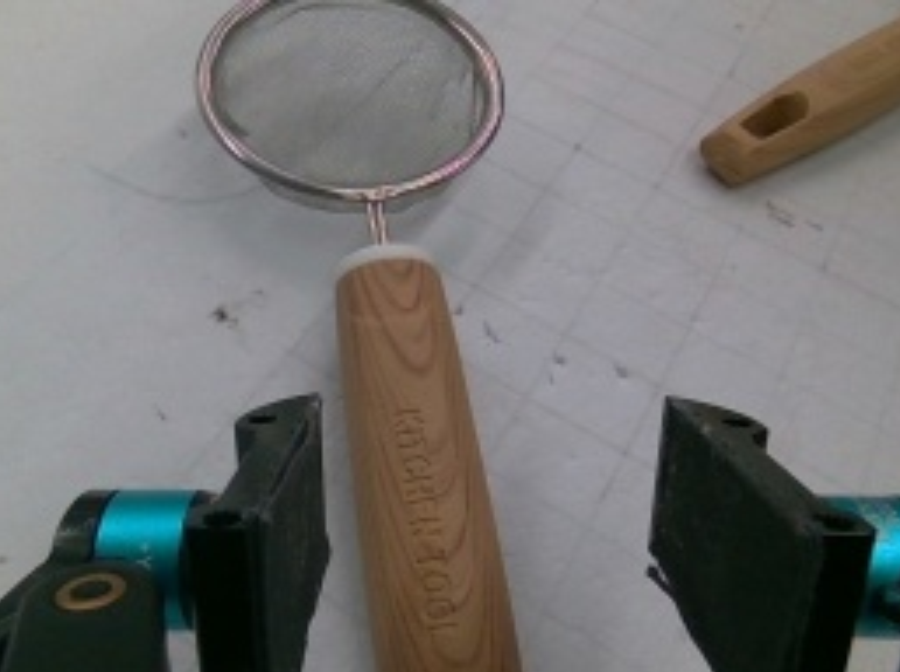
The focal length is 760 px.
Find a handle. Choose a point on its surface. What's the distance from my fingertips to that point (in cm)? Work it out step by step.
Where the fingertips would meet: pixel (486, 461), depth ≈ 11.2 cm
Handle: pixel (428, 537), depth ≈ 12.1 cm
Forward = object depth − fingertip depth = 12.1 − 11.2 = 0.9 cm
Right of the fingertips ≈ -0.8 cm
Down from the fingertips ≈ 1.3 cm
Distance = √(forward² + right² + down²) = √(0.9² + (-0.8)² + 1.3²) = 1.8 cm
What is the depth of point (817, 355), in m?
0.18
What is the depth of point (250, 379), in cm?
15.7
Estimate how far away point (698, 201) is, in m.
0.20
